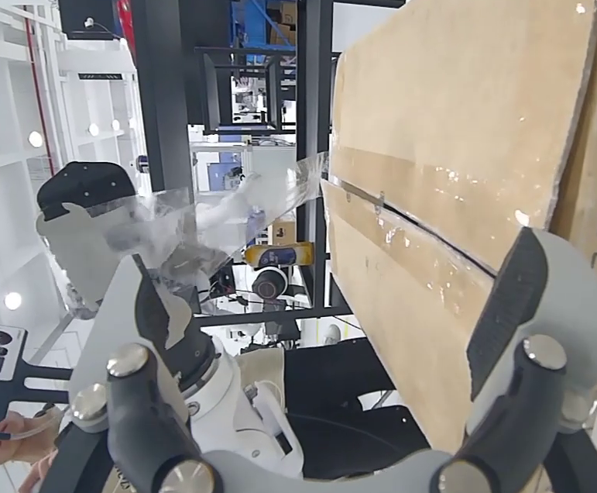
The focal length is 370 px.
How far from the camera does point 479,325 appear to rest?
0.304 ft

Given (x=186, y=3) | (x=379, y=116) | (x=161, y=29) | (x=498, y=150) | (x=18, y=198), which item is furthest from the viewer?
(x=18, y=198)

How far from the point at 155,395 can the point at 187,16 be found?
4150 millimetres

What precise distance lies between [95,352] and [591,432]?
169mm

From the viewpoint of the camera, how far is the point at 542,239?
0.09m

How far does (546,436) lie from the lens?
0.207ft

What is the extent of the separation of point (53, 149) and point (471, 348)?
6168mm

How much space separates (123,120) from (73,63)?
911mm

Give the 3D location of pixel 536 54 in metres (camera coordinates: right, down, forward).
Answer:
(0.074, -0.059, 0.103)

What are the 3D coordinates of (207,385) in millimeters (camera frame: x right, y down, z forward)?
(-62, 96, 275)

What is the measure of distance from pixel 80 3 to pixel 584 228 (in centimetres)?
467.3

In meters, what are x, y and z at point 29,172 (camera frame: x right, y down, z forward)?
(-3.444, -0.925, 5.076)

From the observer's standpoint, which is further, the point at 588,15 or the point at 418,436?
the point at 418,436

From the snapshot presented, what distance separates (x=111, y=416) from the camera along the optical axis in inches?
3.07

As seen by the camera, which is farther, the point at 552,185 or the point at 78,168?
the point at 78,168

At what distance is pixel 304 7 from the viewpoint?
95.8cm

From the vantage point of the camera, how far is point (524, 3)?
0.341 feet

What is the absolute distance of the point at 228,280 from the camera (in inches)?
64.62

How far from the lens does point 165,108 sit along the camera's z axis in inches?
31.38

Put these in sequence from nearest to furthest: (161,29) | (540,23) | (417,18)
(540,23)
(417,18)
(161,29)

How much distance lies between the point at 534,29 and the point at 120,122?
6.11 metres

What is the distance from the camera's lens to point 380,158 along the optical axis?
0.23 meters

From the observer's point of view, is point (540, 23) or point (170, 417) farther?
point (540, 23)
